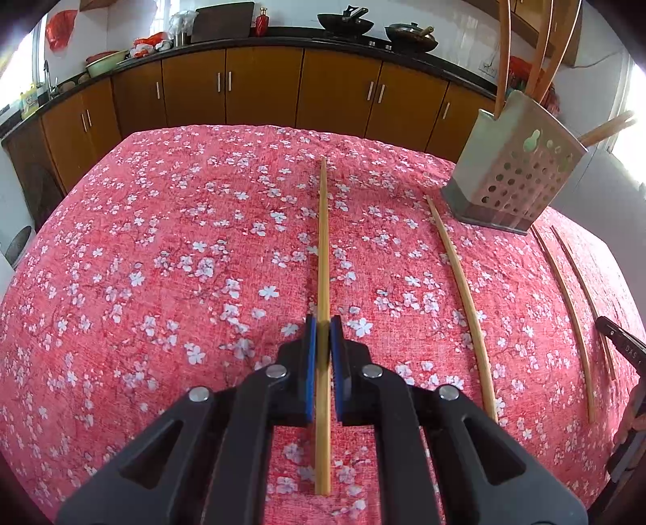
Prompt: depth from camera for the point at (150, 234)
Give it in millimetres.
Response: 152 millimetres

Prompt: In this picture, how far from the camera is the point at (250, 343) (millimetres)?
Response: 119 millimetres

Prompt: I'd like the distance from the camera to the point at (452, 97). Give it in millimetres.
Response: 977 millimetres

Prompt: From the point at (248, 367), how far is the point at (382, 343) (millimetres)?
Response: 72 millimetres

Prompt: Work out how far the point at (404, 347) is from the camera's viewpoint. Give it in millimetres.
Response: 129 millimetres

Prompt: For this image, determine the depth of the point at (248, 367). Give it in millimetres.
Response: 111 millimetres

